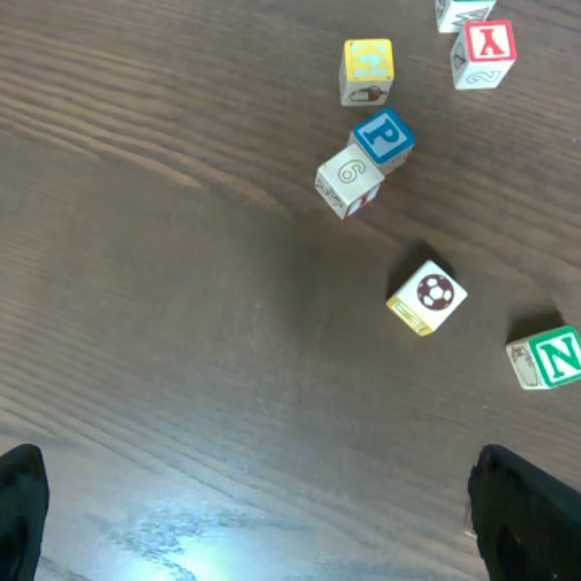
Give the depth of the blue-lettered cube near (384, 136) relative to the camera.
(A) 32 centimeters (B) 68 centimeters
(A)
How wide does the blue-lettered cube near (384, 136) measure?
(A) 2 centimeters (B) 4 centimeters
(B)
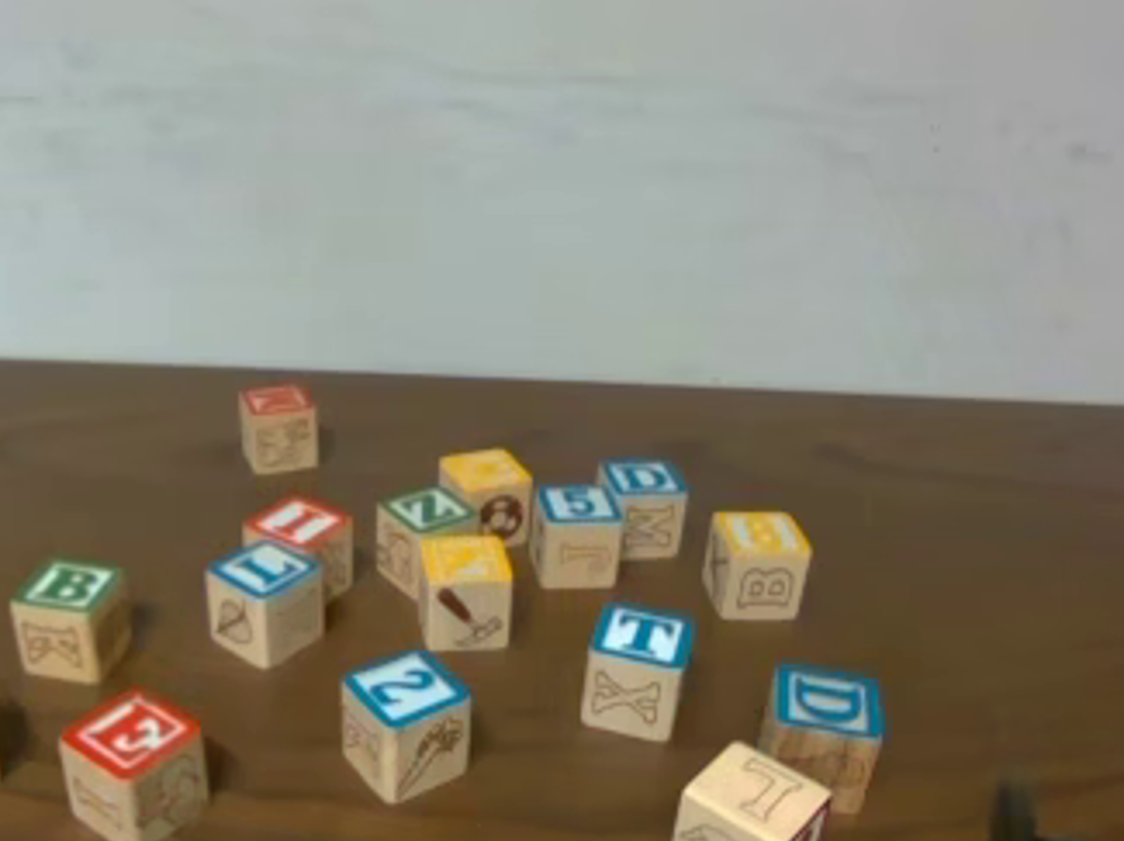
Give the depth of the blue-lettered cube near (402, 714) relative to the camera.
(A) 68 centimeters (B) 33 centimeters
(B)
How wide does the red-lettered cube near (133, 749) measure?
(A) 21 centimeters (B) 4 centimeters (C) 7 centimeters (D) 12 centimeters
(B)
